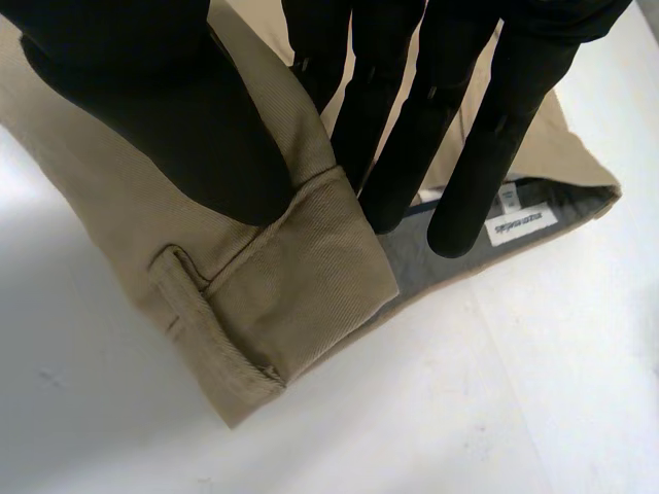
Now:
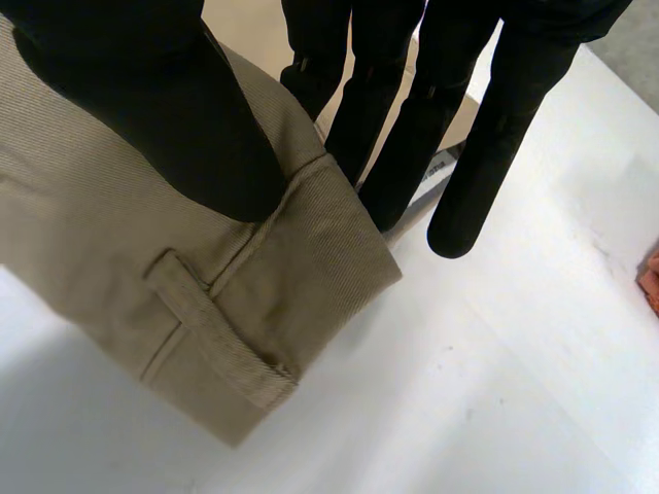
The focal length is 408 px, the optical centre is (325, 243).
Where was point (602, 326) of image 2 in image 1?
[638, 461]
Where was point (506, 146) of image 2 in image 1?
on the gripper
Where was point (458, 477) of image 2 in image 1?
out of view
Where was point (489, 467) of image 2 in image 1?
out of view
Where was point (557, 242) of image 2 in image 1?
[619, 356]
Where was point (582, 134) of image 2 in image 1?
out of view
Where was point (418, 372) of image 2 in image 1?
[445, 444]
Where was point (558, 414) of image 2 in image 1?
out of view
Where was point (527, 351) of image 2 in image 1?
[554, 460]
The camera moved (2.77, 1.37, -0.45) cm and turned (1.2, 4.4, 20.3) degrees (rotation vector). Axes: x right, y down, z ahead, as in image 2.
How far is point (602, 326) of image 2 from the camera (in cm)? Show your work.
Same point in image 1: (638, 461)
Lens distortion: small
Corrected for the turn = (638, 461) rotated by (-1.2, -4.4, -20.3) degrees = (647, 347)
Shift in x = 647 - 602 = 45 px
Pixels from centre = 647 - 325 = 322 px
Depth = (focal length * move right - pixels from centre * move ahead) / shift = (408 * 2.77 - 322 * (-0.45)) / 45 = (1130.16 - (-144.9)) / 45 = 1275.06 / 45 = 28.3 cm
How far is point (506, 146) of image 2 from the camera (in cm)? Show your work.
Same point in image 1: it moves with the camera, so can't triangulate
Depth by eye: about 11.7 cm
